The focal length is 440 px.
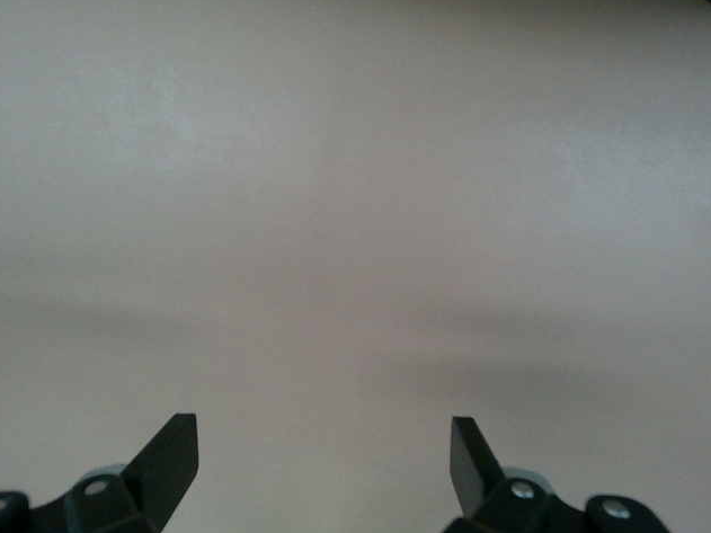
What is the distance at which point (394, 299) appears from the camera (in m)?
0.557

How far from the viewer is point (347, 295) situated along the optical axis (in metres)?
0.556

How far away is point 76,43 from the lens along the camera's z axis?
507 mm

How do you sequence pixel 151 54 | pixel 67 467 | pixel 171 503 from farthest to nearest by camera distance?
1. pixel 67 467
2. pixel 151 54
3. pixel 171 503

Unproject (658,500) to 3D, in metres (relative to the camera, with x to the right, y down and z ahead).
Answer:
(0.424, 0.328, 0.603)

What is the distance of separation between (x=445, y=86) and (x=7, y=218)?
22.14 inches

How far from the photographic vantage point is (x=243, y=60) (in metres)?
0.511

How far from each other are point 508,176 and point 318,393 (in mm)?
369

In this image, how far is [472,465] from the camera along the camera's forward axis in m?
0.118

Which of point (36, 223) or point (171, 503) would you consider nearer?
point (171, 503)

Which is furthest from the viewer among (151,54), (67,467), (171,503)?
(67,467)

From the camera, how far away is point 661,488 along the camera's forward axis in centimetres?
60.0

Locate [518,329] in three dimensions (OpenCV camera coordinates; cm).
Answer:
(21.2, 8.2, 56.4)

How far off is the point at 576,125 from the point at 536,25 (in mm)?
126

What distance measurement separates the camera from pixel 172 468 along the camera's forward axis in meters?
0.131

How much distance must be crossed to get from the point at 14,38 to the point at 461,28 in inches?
20.50

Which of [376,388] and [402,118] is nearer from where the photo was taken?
[402,118]

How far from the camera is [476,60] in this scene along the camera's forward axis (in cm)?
51.2

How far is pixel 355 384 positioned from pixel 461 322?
161 millimetres

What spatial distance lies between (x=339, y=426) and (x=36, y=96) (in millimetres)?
555

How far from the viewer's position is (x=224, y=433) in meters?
0.587

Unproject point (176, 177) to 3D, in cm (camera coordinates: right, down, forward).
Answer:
(-21.9, -10.9, 53.2)

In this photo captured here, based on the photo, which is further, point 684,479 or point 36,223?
point 684,479
